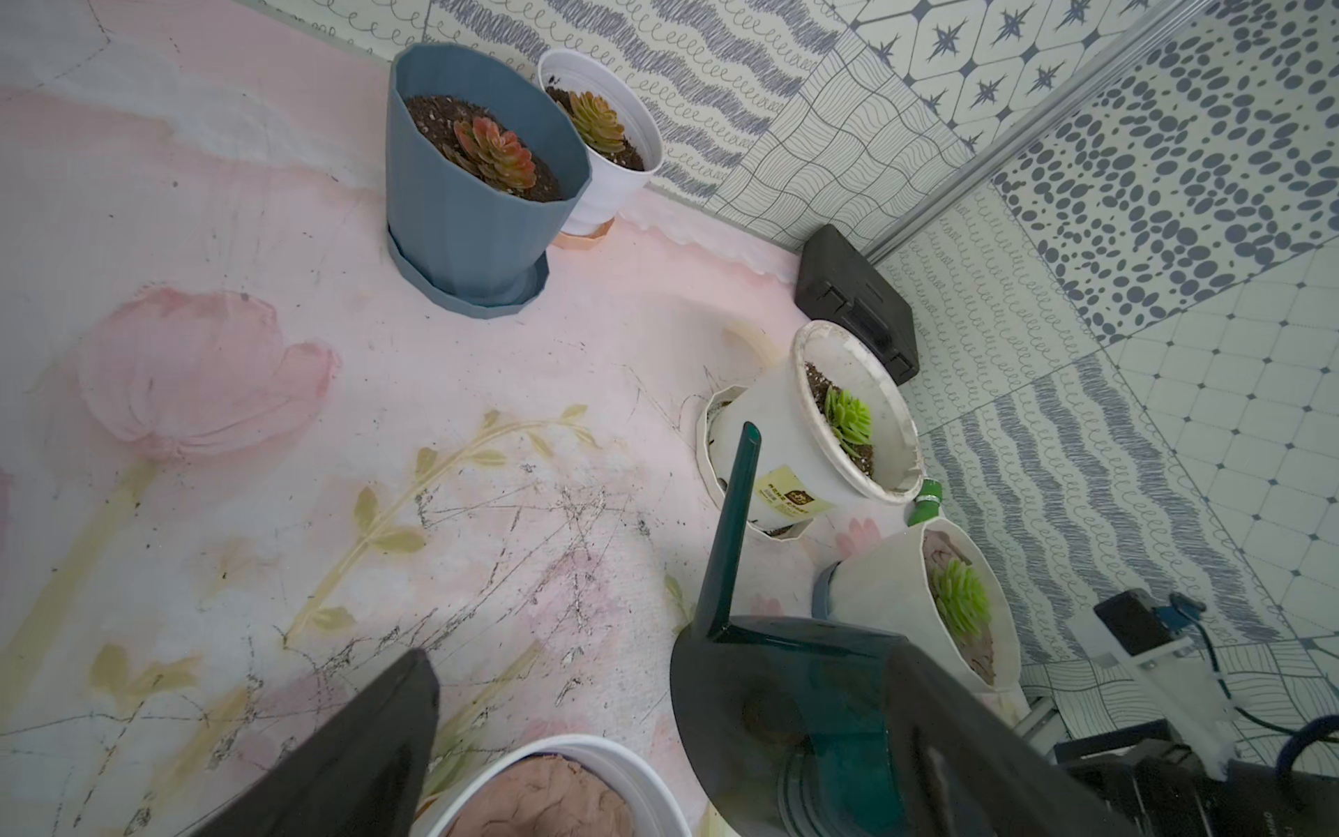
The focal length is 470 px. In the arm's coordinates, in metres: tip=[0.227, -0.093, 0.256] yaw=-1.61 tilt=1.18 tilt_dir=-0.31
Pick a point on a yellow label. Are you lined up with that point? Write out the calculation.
Yellow label: pixel (778, 486)
Where the gripper would land, going straight down: (425, 737)
Gap right in the image ~ 0.234 m
Gap up in the image ~ 0.179 m
Image right, in the arm's axes = (cos(yaw), sin(yaw)) = (cos(-1.61), sin(-1.61)) = (-0.039, -0.999)
Image up, in the arm's axes = (-sin(yaw), cos(yaw)) = (0.999, -0.039)
Move = gap right * image right + gap up * image up = 0.234 * (-0.039, -0.999) + 0.179 * (0.999, -0.039) = (0.170, -0.241) m
Goal = tip + move = (0.227, -0.093) + (0.170, -0.241) = (0.397, -0.334) m
Distance to move = sqrt(0.170**2 + (-0.241)**2) = 0.295 m
Lined up (within 0.02 m)? 0.295 >= 0.02, so no
